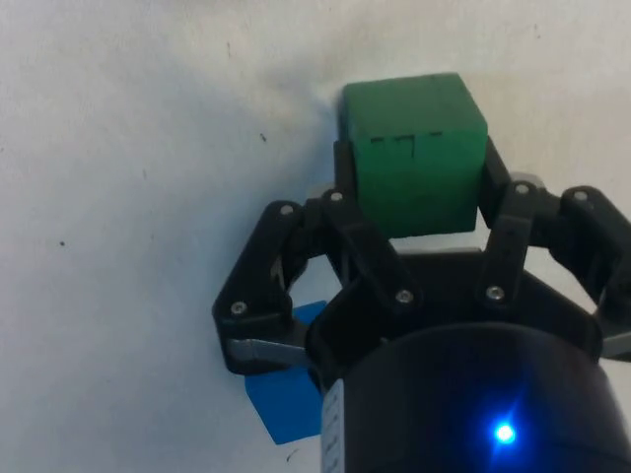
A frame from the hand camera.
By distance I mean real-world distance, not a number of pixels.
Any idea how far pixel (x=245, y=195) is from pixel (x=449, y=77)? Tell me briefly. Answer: 10.6 cm
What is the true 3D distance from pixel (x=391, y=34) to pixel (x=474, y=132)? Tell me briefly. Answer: Approximately 6.8 cm.
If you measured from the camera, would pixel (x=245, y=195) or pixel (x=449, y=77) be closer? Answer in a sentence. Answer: Pixel (x=449, y=77) is in front.
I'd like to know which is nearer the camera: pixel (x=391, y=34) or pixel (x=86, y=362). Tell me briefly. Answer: Pixel (x=391, y=34), it seems.
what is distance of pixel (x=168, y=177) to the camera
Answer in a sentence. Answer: It's roughly 27.6 cm from the lens.
